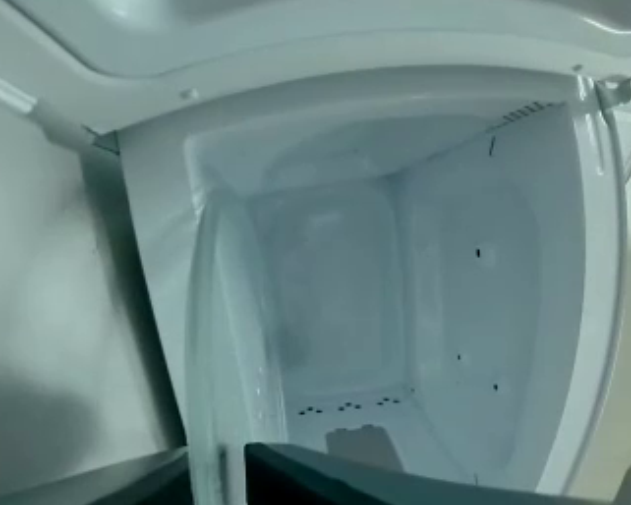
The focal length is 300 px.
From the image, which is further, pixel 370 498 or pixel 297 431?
pixel 297 431

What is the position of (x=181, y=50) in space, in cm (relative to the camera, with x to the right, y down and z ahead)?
(-3.6, -6.4, 7.7)

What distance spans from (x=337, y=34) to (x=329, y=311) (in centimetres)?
28.9

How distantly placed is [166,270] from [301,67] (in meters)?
0.105

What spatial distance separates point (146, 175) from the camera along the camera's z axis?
0.389 feet

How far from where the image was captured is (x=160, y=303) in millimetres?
129

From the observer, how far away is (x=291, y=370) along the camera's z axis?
33.8 centimetres

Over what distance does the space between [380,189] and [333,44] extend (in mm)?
257

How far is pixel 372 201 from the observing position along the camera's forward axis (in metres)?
0.347

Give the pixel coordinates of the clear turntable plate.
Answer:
[232,372]

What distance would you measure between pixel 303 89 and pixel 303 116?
0.012 m

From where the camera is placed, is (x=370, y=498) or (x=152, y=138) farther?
(x=152, y=138)

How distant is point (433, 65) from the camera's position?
0.418 feet

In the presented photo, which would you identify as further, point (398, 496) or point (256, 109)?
point (256, 109)

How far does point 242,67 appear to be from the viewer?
0.317 feet

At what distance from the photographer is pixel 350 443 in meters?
0.279

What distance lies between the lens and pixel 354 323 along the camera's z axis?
35.1 centimetres

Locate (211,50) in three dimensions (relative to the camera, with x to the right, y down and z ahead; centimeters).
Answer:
(-2.9, -6.5, 8.3)
